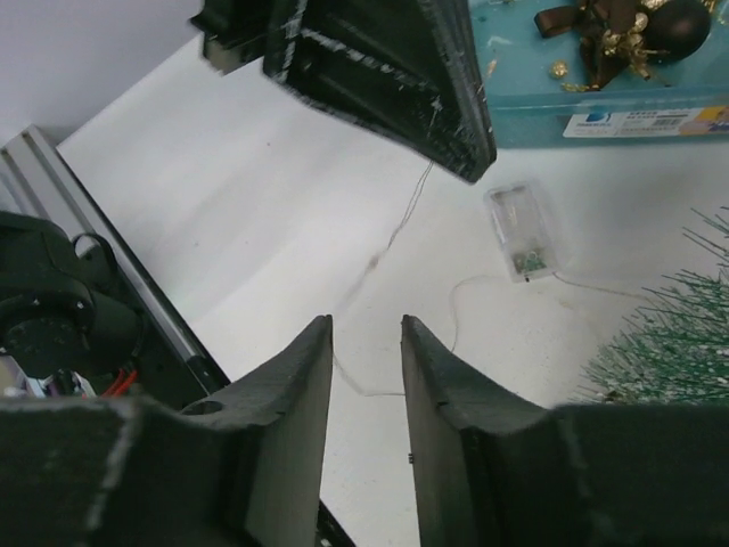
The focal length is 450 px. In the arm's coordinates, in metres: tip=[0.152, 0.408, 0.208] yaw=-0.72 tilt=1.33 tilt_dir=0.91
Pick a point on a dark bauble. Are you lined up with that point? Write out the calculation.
Dark bauble: pixel (679, 25)
Spot straight below the gripper: (428, 410)
Offset right in the picture ~ 0.220 m
Offset up in the picture ~ 0.280 m
Picture right, in the arm's axes = (cos(yaw), sin(yaw)) = (cos(-0.72), sin(-0.72)) = (0.752, -0.659)
Picture up, in the arm's axes = (-sin(yaw), cos(yaw)) = (0.659, 0.752)
Move = offset right * picture right + offset up * picture up = 0.220 * (0.752, -0.659) + 0.280 * (0.659, 0.752) = (0.350, 0.066) m
Target = tip + move = (0.152, 0.408) + (0.350, 0.066) = (0.502, 0.474) m
Distance to move = sqrt(0.350**2 + 0.066**2) = 0.356 m
Lined up (within 0.02 m)? 0.356 >= 0.02, so no
